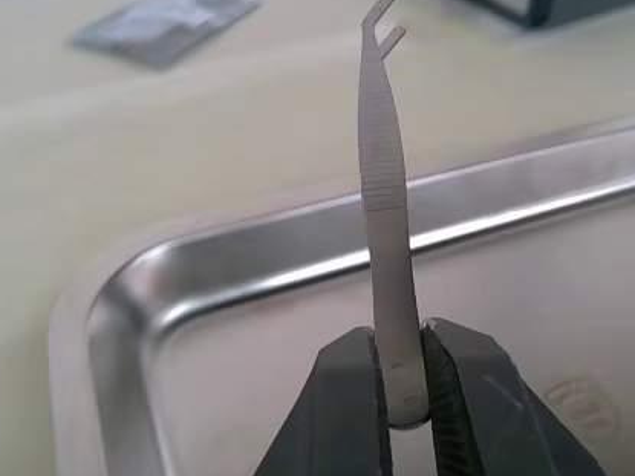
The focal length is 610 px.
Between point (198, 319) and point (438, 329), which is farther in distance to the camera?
point (198, 319)

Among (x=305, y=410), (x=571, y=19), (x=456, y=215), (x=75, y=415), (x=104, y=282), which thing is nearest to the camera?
(x=305, y=410)

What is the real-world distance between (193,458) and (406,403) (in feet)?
0.357

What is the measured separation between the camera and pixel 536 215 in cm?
26.3

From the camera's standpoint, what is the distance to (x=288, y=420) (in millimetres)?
71

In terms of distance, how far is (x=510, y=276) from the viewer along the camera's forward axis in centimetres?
24.4

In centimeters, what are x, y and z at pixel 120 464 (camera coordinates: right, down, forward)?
(-5.5, 6.3, 16.6)

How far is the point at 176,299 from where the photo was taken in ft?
0.730

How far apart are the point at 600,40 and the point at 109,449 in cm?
41.4

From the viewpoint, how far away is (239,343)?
21.4cm

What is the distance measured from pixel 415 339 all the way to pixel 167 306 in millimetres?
144

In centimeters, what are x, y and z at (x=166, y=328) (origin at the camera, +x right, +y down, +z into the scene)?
(-5.3, 3.2, 21.5)

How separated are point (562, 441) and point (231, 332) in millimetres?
164

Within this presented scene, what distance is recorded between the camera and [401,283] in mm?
101

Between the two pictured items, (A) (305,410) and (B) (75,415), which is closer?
(A) (305,410)

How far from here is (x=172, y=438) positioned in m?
0.180

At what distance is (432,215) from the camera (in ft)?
0.828

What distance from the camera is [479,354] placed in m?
0.079

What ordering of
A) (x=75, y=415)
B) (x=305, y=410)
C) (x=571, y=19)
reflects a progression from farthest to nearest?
(x=571, y=19)
(x=75, y=415)
(x=305, y=410)

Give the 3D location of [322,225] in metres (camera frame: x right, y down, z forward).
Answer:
(0.002, -0.004, 0.235)

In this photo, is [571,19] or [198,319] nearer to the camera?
[198,319]

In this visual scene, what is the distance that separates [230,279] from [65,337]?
6.1 cm

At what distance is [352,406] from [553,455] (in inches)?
0.91
